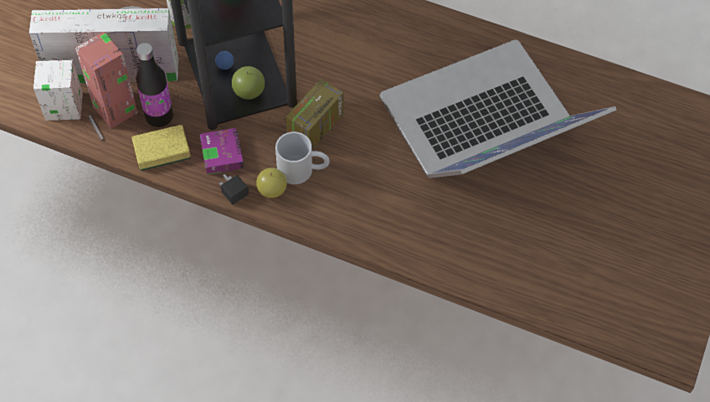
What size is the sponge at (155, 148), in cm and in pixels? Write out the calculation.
Real size ≈ 10.6 cm
Opposite edges: (135, 153), (186, 141)
Apparent size = √((186 - 135)² + (153 - 141)²) = 52 px
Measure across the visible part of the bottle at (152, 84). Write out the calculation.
Real size ≈ 5.7 cm
Opposite edges: (138, 88), (166, 81)
Apparent size = √((166 - 138)² + (88 - 81)²) = 29 px
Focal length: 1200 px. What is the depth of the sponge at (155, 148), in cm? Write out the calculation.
Depth = focal length · real size / apparent size = 1200 · 10.6 / 52 = 244.6 cm
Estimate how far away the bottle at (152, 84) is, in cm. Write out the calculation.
Depth = focal length · real size / apparent size = 1200 · 5.7 / 29 = 235.9 cm
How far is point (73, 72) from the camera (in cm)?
247.8
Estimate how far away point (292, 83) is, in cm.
248.9
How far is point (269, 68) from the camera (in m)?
2.609
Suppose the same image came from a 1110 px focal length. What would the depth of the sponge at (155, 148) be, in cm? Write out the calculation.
Depth = focal length · real size / apparent size = 1110 · 10.6 / 52 = 226.3 cm
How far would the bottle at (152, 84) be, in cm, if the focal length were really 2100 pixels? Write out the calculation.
Depth = focal length · real size / apparent size = 2100 · 5.7 / 29 = 412.8 cm
